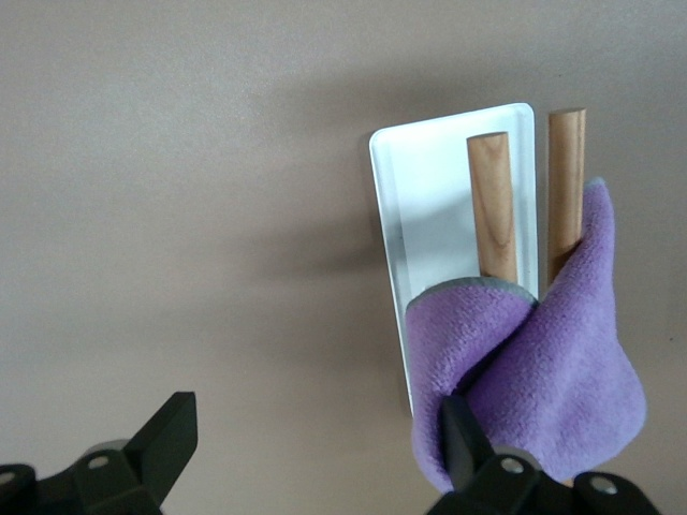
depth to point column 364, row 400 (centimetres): 35
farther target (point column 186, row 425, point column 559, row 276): point column 559, row 276
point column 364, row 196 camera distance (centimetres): 29
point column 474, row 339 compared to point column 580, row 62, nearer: point column 474, row 339
